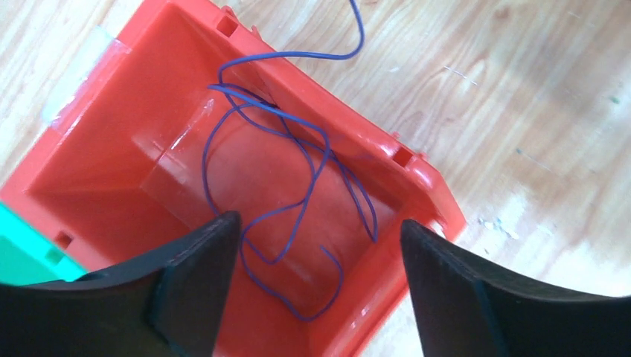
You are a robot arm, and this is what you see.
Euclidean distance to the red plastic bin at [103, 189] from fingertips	0.121 m.
